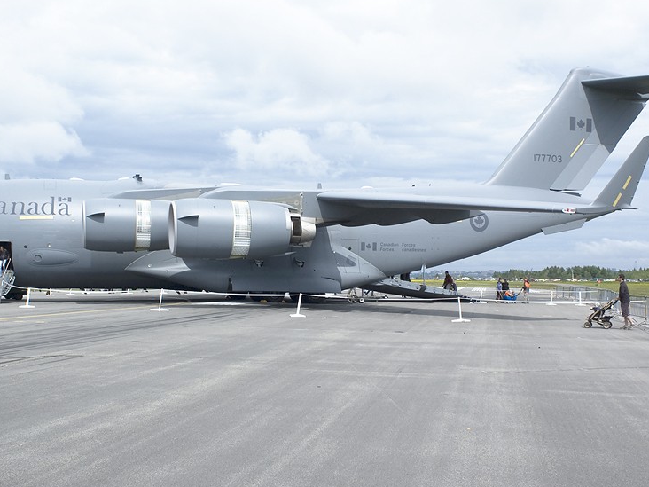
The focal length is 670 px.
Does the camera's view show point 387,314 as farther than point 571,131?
No

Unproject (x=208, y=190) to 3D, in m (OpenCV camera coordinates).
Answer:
(-3.94, -1.81, 22.94)

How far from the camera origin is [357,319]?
18280 millimetres

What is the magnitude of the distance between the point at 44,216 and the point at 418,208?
1206 centimetres

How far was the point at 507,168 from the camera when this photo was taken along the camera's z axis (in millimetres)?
24930

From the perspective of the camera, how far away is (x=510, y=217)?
82.3ft

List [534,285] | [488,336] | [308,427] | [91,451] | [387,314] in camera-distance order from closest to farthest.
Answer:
[91,451]
[308,427]
[488,336]
[387,314]
[534,285]

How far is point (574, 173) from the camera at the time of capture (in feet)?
82.9

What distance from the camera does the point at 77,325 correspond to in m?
14.7

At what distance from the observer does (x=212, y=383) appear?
26.3ft

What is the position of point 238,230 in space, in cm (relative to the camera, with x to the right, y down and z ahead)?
(-251, -39, 1959)

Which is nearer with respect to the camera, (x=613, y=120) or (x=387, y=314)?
(x=387, y=314)

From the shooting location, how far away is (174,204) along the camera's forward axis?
1949cm

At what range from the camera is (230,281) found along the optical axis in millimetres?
22458

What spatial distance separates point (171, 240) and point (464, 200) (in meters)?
8.62

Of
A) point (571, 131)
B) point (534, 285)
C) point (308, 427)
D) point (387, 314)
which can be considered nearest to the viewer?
point (308, 427)

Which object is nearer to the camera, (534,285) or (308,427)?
(308,427)

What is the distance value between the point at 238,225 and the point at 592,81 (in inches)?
555

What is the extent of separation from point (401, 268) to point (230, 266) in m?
6.45

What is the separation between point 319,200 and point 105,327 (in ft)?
29.8

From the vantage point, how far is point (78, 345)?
1110 centimetres

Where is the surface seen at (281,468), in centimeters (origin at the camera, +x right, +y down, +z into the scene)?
(-31, 160, 480)

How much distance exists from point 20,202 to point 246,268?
7656mm
